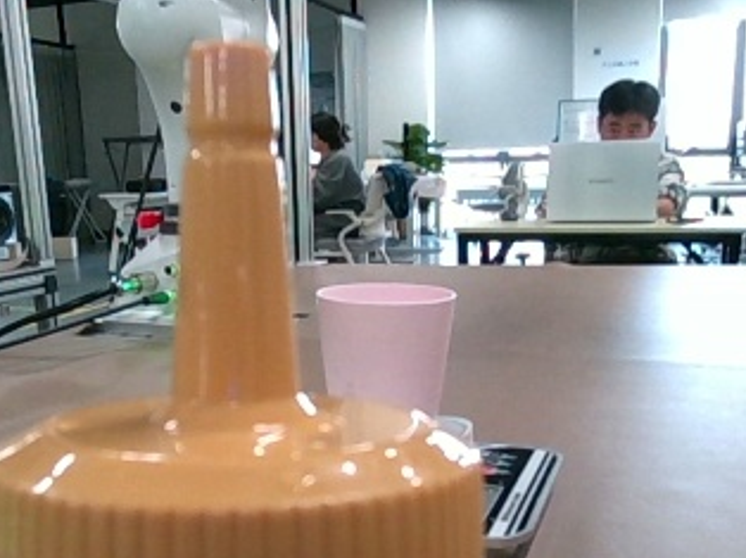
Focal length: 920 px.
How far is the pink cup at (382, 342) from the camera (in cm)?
50.3
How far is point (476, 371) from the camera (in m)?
0.843
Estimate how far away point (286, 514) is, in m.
0.072
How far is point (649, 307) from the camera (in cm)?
117.9
